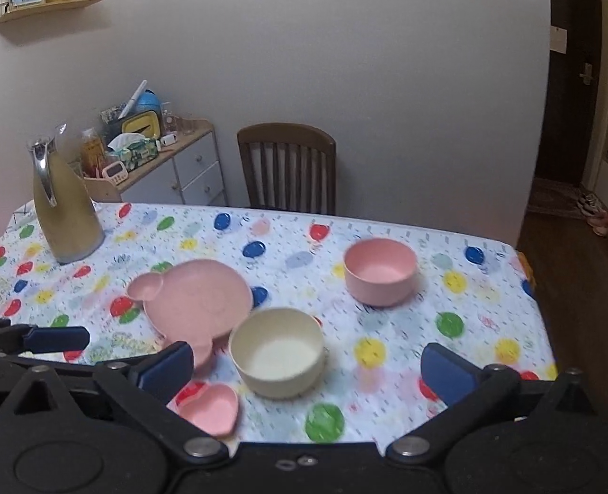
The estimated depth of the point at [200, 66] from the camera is 47.8 inches.
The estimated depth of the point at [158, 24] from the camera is 44.5 inches.
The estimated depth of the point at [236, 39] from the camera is 44.2 inches.
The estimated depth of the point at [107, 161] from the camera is 37.0 inches.
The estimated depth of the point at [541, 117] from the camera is 38.1 inches.
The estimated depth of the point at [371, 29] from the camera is 39.1 inches.
